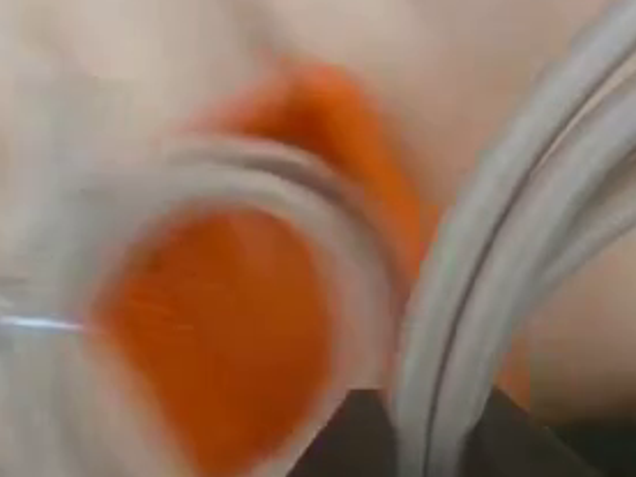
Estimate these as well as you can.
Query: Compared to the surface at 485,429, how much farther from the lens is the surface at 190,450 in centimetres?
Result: 17.5
